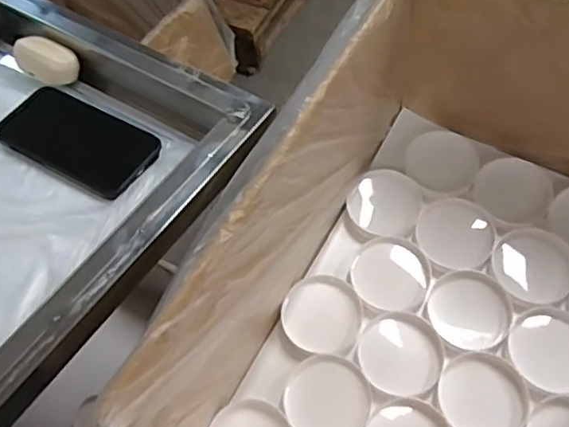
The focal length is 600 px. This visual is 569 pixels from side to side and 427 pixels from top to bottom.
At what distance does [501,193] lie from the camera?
24.85 inches

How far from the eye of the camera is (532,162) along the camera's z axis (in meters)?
0.66

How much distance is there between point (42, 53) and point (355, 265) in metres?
0.38

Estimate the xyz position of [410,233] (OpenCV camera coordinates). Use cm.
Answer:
(12.9, 2.0, 61.6)

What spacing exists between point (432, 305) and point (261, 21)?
3.880 feet

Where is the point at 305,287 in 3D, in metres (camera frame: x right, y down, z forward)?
(0.022, 0.072, 0.594)

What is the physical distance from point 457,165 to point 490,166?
3.4cm

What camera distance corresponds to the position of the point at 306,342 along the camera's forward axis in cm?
58.8

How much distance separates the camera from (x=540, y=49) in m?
0.53

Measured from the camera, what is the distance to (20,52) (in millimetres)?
605

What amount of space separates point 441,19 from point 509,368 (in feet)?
1.06

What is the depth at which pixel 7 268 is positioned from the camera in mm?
491

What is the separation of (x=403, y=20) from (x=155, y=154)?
25.5 centimetres

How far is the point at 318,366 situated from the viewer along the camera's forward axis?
559mm

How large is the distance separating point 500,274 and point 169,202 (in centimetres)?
33.2

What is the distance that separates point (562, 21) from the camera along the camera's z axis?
0.49 metres

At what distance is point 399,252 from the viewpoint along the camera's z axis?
0.60 m

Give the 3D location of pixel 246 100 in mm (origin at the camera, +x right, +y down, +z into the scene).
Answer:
(-34, -103, 544)
